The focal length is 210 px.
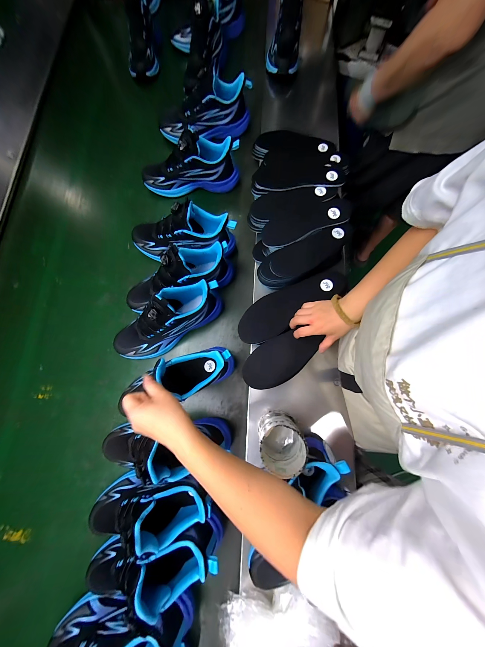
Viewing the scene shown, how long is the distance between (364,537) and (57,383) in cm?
67.5

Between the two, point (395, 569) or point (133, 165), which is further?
point (133, 165)

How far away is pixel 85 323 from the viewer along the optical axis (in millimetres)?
550

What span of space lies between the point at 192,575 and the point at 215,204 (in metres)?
0.883

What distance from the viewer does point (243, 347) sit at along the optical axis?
1.736ft

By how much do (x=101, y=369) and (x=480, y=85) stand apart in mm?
1145

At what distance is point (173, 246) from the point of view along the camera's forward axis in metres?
0.411

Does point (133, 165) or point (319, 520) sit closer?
point (319, 520)

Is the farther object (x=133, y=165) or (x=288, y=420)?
(x=133, y=165)

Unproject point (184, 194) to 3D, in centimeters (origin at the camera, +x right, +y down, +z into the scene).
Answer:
(-17.6, -39.0, 62.8)

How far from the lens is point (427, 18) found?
1.235 feet

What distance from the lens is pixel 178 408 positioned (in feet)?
0.924

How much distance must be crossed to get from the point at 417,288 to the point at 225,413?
443 millimetres

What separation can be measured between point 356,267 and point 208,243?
108.2 centimetres

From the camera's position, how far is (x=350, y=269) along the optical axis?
1264 mm

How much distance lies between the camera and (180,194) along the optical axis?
24.65 inches

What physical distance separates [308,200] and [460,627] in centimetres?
62.1

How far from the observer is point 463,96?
1.646 ft

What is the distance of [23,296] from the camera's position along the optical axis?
0.584 m

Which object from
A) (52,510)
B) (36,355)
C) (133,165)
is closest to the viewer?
(52,510)

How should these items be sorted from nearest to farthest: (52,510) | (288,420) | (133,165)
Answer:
1. (288,420)
2. (52,510)
3. (133,165)

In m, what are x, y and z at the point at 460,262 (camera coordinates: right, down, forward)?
(0.198, -0.055, 0.188)

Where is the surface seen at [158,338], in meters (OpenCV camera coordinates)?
(-0.197, 0.036, 0.482)
